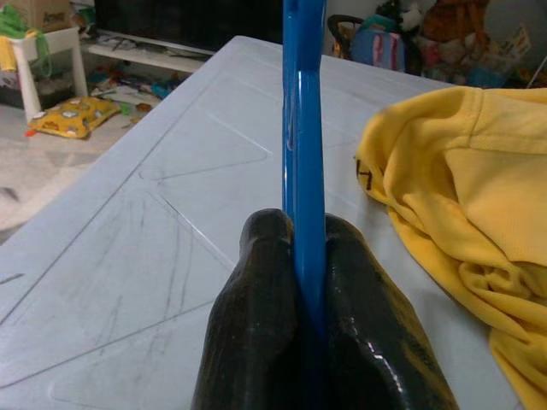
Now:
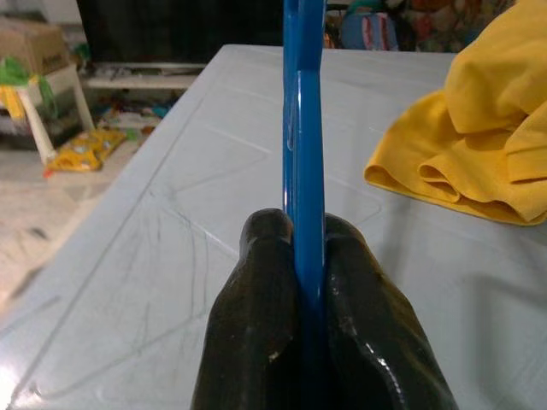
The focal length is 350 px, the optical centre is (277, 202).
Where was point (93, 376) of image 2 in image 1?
[46, 369]
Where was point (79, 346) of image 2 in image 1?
[36, 333]
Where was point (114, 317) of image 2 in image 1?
[80, 305]
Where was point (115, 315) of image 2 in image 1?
[82, 303]
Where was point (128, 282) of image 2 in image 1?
[101, 268]
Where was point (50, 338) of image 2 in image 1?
[3, 319]
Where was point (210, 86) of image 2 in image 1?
[217, 74]
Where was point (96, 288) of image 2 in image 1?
[64, 269]
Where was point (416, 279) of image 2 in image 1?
hidden
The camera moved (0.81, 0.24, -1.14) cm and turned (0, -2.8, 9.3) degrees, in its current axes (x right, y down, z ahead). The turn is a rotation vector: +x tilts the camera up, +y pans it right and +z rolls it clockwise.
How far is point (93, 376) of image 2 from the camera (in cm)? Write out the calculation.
Same point in image 1: (46, 369)
Lens distortion: small
Without the rotation = (46, 369) rotated by (0, 2.8, -9.3) degrees = (98, 397)
Shift in y = 397 - 376 = 21 px
Pixels from centre = 397 - 202 = 195 px
Depth = (focal length * move down - pixels from centre * move ahead) / shift = (350 * 0.24 - 195 * (-1.14)) / 21 = (84 - (-222.3)) / 21 = 306.3 / 21 = 14.6 cm
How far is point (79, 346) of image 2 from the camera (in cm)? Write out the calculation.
Same point in image 1: (36, 333)
Lens distortion: small
Without the rotation = (36, 333) rotated by (0, 2.8, -9.3) degrees = (84, 364)
Shift in y = 364 - 346 = 18 px
Pixels from centre = 364 - 202 = 162 px
Depth = (focal length * move down - pixels from centre * move ahead) / shift = (350 * 0.24 - 162 * (-1.14)) / 18 = (84 - (-184.68)) / 18 = 268.68 / 18 = 14.9 cm
